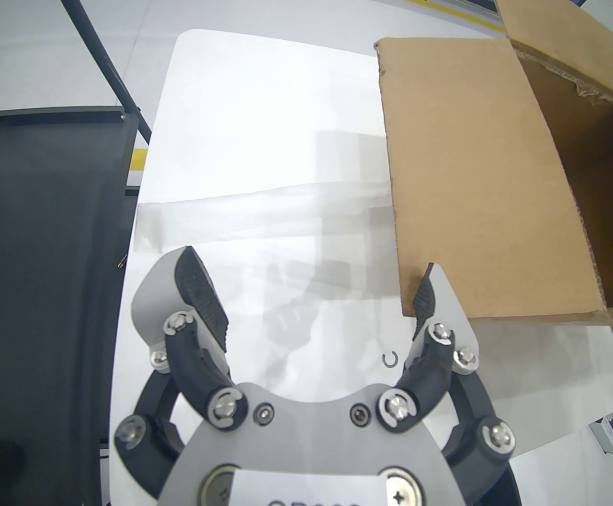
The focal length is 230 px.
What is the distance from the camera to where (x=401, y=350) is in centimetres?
25.2

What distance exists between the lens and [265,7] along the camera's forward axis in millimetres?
1254

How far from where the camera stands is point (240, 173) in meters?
0.275

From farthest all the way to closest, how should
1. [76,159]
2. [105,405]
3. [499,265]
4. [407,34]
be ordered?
1. [407,34]
2. [76,159]
3. [105,405]
4. [499,265]

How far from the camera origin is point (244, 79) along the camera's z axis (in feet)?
1.018

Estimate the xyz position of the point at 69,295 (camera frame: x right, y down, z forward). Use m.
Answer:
(-0.415, 0.072, 0.364)

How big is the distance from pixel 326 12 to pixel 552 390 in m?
2.025

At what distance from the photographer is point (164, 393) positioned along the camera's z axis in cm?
7.4

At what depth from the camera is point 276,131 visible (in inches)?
11.74

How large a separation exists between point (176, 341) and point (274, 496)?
1.96 inches

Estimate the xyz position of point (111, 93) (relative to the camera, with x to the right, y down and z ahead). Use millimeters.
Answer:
(-873, -693, 917)

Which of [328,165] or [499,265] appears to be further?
[328,165]

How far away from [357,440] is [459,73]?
9.34 inches

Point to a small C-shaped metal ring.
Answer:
(392, 360)

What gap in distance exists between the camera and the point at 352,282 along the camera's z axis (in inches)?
10.37

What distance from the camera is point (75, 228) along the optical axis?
0.398 meters

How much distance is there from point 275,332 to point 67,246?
1.453 ft

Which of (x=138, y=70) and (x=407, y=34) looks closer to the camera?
(x=138, y=70)
